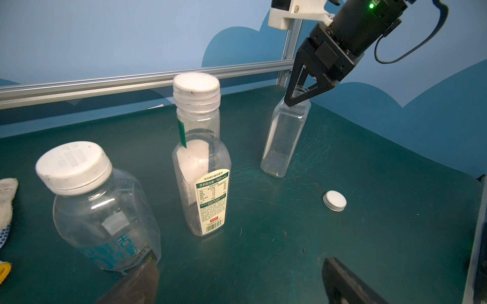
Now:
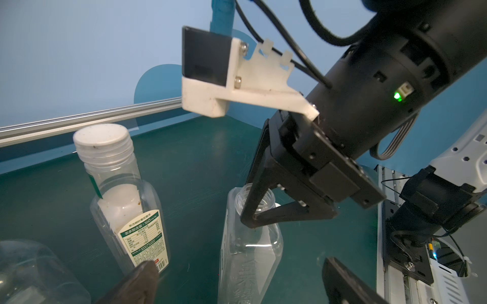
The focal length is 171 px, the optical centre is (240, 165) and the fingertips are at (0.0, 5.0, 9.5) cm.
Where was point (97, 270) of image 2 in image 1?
[165, 212]
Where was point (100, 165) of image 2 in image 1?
[191, 113]
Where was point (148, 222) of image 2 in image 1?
[219, 179]
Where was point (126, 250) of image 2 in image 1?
[196, 201]
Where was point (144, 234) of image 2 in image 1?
[213, 190]
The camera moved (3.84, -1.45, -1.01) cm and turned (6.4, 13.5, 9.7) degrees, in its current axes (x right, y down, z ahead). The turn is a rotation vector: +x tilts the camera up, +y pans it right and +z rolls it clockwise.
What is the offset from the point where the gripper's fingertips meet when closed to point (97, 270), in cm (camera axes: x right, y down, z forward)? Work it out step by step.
Same point in image 1: (165, 212)
Lens distortion: small
Corrected for the turn = (165, 212) rotated by (-6.4, -13.5, -9.7) degrees = (119, 260)
Shift in x = 119 − 97 = 22 px
Pixels from centre = 119 − 240 = -121 px
Depth = (focal length × move right − pixels from centre × move ahead) ÷ shift = (171 × 3.84 − (-121) × (-1.01)) ÷ 22 = (656.64 − 122.21) ÷ 22 = 534.43 ÷ 22 = 24.3 cm
Right of the camera ≈ -20.5 cm
Down from the camera ≈ 14.0 cm
From the fingertips = (right, down, depth) − fingertips = (-20.5, 14.0, 24.3) − (0.0, 5.0, 9.5) = (-20.5, 9.0, 14.8) cm
Would closing now pinch that exact spot? no
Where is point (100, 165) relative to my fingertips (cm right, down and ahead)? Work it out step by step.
Same point in image 1: (191, 113)
Lens distortion: small
Corrected for the turn = (191, 113) rotated by (-6.4, -13.5, -9.7) degrees = (138, 142)
Shift in x = 138 − 100 = 38 px
Pixels from centre = 138 − 240 = -102 px
Depth = (focal length × move right − pixels from centre × move ahead) ÷ shift = (171 × 3.84 − (-102) × (-1.01)) ÷ 38 = (656.64 − 103.02) ÷ 38 = 553.62 ÷ 38 = 14.6 cm
Right of the camera = (x − centre x) × depth ÷ focal length = (100 − 240) × 14.6 ÷ 171 = -12.0 cm
Down from the camera = (y − centre y) × depth ÷ focal length = (165 − 165) × 14.6 ÷ 171 = 0.0 cm
From the fingertips = (right, down, depth) − fingertips = (-12.0, 0.0, 14.6) − (0.0, 5.0, 9.5) = (-12.0, -5.0, 5.1) cm
Would closing now pinch that exact spot? no
